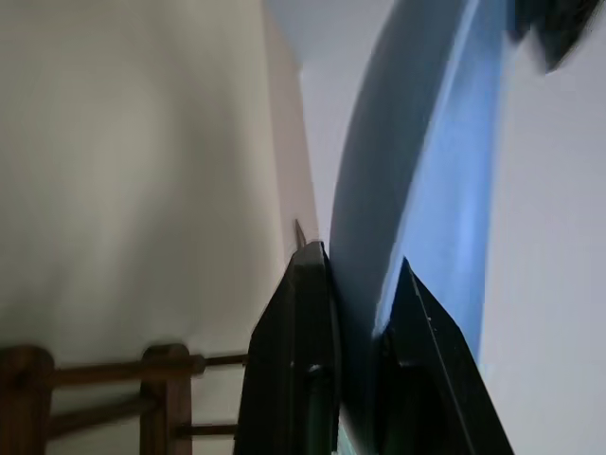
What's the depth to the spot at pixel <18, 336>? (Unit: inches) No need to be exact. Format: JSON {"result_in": 6}
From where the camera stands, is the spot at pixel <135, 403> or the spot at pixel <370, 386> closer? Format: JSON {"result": "spot at pixel <370, 386>"}
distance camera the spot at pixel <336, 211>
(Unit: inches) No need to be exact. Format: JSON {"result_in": 3}
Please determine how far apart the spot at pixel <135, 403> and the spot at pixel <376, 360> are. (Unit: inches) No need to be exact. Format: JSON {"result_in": 8}
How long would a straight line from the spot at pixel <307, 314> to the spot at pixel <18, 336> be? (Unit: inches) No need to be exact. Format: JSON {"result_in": 6}
